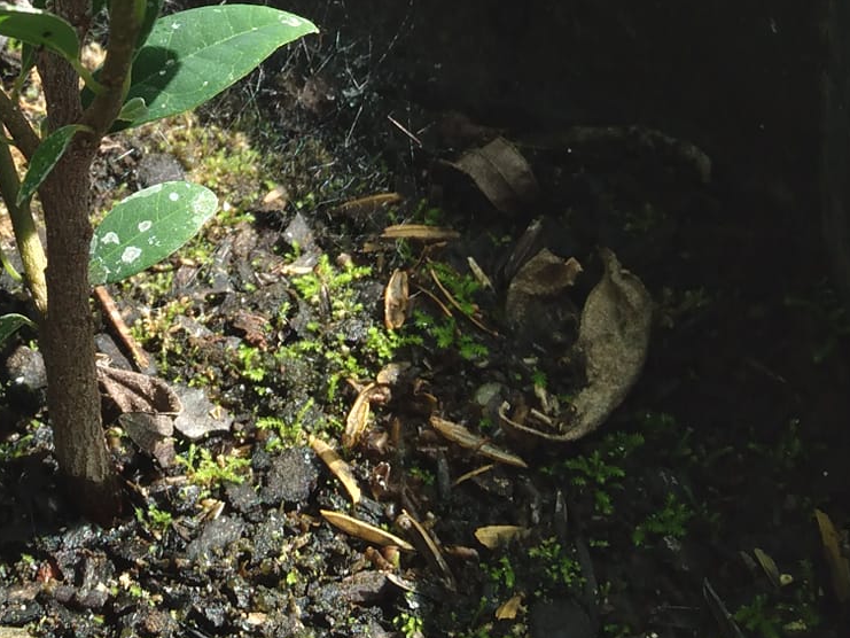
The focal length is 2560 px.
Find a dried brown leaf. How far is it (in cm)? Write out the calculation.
Pixel: (608, 349)
Opposite edges: (583, 440), (625, 266)
Size in the image = √((625 - 583)² + (440 - 266)²) = 179 px
Physical size ≈ 2.9 cm
Distance = focal length × physical size / size in the image = 2560 × 2.9 / 179 = 41.5 cm
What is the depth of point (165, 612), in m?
0.39
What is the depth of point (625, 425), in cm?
41.0
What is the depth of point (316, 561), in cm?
39.3
